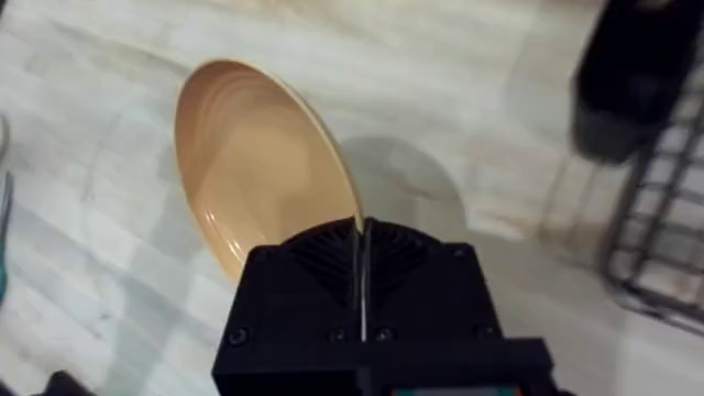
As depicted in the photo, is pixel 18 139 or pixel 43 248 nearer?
pixel 43 248

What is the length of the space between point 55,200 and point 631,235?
712mm

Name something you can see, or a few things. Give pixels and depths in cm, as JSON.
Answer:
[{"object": "plate", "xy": [248, 160], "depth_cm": 23.6}]

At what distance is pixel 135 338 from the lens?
0.500 meters

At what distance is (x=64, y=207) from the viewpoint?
57.4 cm

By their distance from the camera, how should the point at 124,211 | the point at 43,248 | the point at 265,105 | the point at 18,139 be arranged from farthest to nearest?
1. the point at 18,139
2. the point at 43,248
3. the point at 124,211
4. the point at 265,105

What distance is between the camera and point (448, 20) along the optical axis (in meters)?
0.414

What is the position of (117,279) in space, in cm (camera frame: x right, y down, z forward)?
(-31.2, 11.4, 52.3)

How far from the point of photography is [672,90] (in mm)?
228

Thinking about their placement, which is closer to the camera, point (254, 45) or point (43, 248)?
point (254, 45)

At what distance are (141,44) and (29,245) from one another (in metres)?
0.337

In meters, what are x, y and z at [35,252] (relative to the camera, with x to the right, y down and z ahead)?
(-0.465, 0.087, 0.581)

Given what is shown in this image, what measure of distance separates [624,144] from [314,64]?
12.67 inches

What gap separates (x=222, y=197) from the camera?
0.251 m

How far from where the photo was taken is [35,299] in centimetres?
56.8

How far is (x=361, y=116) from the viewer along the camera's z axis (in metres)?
0.435

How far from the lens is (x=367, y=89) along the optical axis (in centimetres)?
43.6

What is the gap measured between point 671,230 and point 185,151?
1.230 ft
